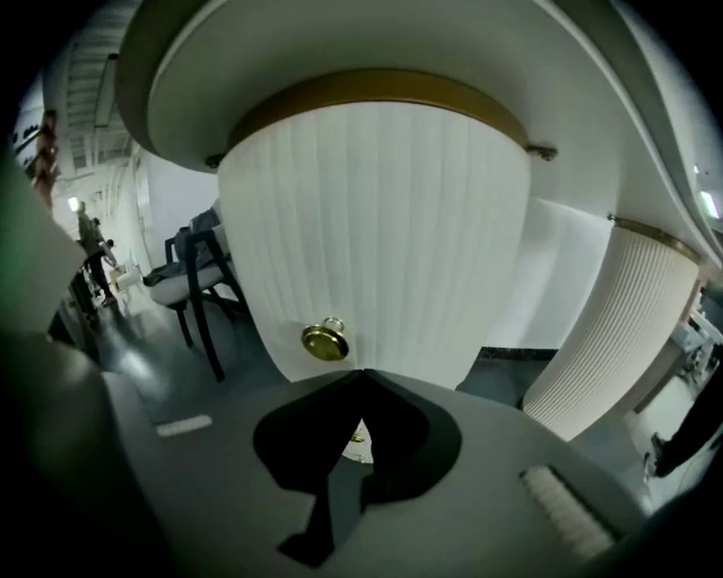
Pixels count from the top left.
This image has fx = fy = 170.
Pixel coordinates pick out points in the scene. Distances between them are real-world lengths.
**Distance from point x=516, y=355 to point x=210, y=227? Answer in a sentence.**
It's about 166.9 cm.

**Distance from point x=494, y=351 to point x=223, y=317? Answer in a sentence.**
It's about 161.1 cm.

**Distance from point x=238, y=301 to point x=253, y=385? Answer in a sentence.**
It's about 64.1 cm.

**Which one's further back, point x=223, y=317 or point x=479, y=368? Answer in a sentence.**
Point x=223, y=317 is further away.

